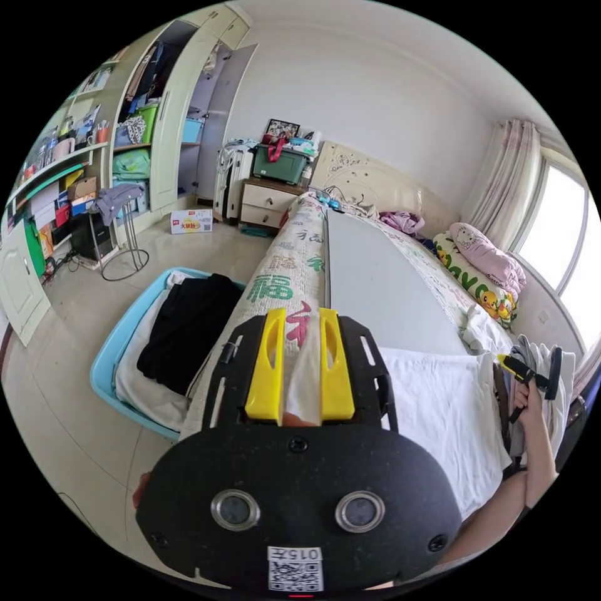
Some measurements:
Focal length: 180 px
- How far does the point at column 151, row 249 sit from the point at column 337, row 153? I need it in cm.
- I'd say 201 cm.
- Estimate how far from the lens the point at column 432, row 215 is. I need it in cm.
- The point at column 432, row 215 sits about 169 cm away.
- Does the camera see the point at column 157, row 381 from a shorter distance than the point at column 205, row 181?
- yes
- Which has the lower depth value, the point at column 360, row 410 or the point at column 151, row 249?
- Looks like the point at column 360, row 410.
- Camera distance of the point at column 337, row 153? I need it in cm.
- Depth: 142 cm.
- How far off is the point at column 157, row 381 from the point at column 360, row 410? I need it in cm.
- 52 cm
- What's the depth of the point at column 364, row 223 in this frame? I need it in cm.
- 118 cm from the camera.
